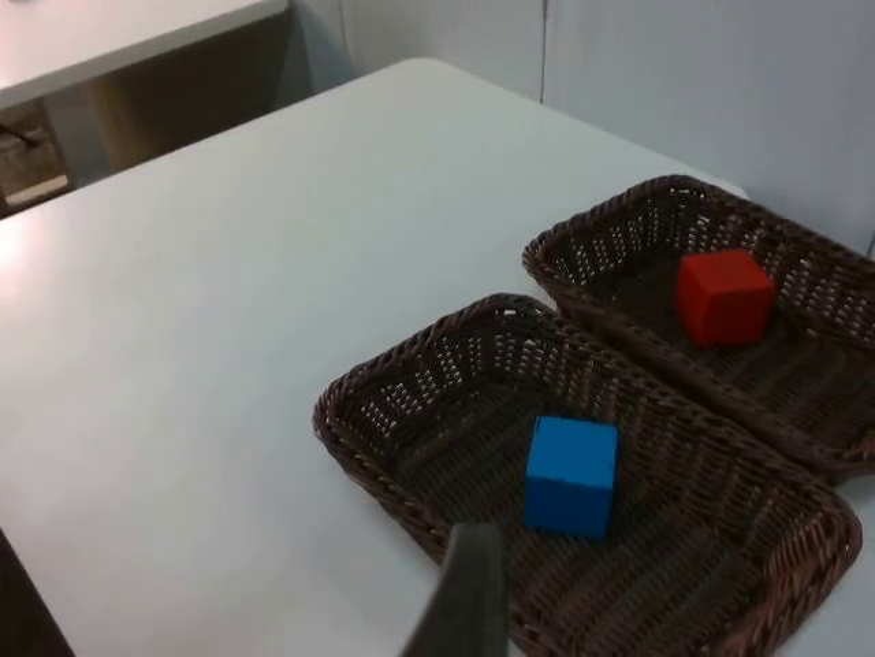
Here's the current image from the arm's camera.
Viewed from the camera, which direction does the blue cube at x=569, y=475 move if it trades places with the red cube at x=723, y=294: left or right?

right

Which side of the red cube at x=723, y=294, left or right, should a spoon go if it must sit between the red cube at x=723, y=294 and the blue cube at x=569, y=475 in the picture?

left

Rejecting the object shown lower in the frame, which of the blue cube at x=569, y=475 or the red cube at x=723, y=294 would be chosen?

the red cube

